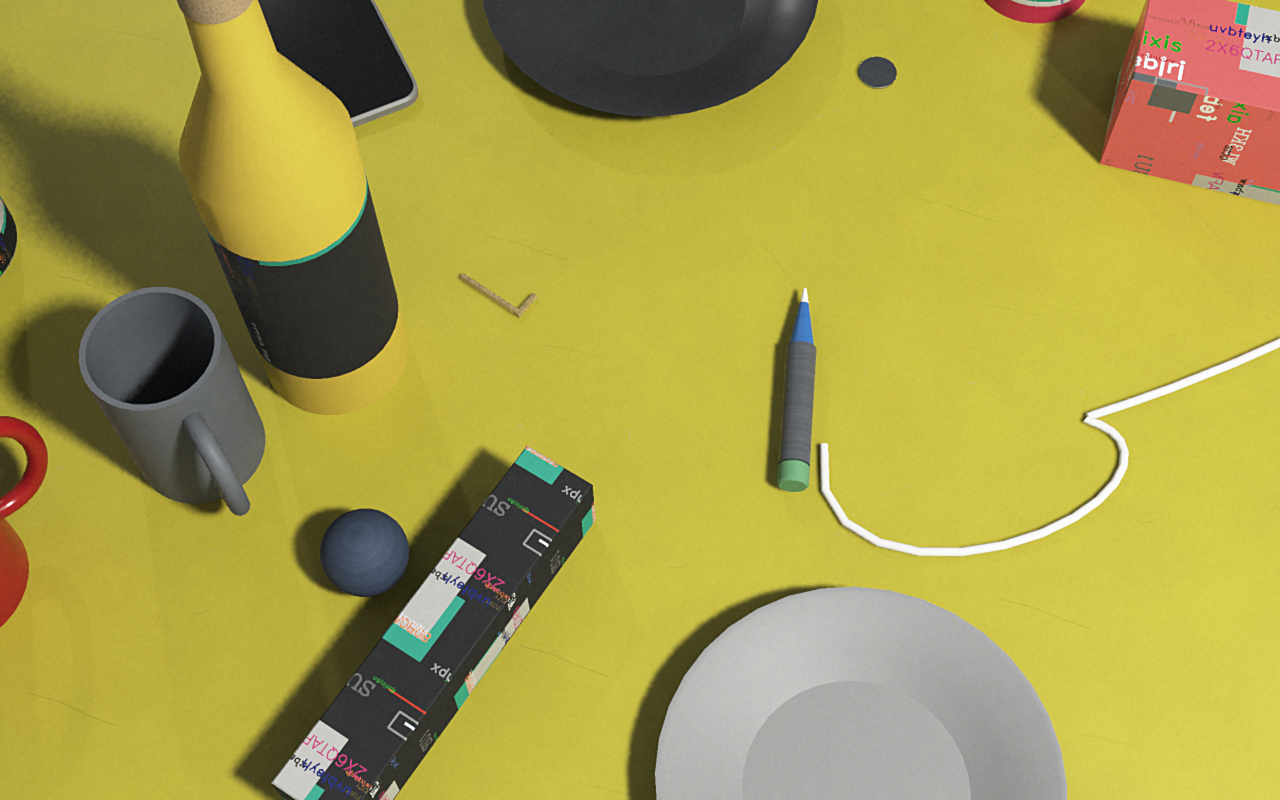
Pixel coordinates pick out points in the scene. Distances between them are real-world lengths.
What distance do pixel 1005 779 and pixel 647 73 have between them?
1.452 ft

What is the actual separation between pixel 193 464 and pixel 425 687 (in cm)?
16.4

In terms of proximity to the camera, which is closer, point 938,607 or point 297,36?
point 938,607

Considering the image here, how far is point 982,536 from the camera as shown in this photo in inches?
34.68

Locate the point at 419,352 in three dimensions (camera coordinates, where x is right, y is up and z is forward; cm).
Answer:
(-11.6, 2.5, 93.3)

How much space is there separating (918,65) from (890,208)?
100mm

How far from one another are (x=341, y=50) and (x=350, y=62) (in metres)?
0.010

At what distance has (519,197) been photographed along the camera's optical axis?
97.7 centimetres

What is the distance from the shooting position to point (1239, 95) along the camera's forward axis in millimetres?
909

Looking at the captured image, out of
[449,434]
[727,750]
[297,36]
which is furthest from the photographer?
[297,36]

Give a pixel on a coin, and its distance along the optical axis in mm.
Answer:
(877, 72), 1011 mm

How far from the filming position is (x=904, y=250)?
95.9 cm

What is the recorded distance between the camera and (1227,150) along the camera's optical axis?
37.08 inches

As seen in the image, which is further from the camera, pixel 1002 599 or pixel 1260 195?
pixel 1260 195

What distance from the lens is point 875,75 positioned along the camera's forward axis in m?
1.010

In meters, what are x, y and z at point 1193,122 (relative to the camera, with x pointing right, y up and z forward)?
(0.291, 0.146, 0.930)

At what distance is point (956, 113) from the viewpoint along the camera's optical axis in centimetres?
100.0

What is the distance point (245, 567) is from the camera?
0.878 metres

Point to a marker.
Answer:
(797, 404)
